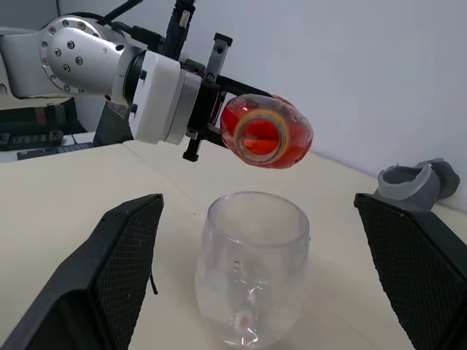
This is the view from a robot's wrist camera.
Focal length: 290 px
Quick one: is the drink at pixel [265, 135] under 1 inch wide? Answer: no
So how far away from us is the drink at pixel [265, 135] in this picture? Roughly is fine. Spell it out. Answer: seven inches
